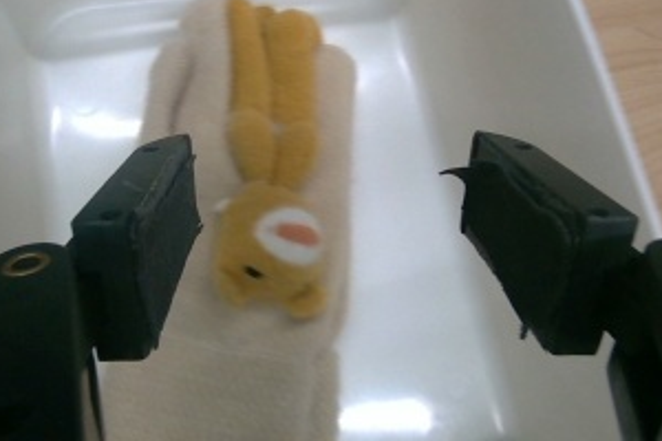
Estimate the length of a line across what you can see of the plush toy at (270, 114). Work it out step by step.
Actual size ≈ 12.7 cm
Edge pixels: (270, 9), (270, 298)
Size in pixels = 298 - 9 = 289 px
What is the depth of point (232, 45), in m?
0.203
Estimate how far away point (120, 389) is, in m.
0.171
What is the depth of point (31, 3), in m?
0.205
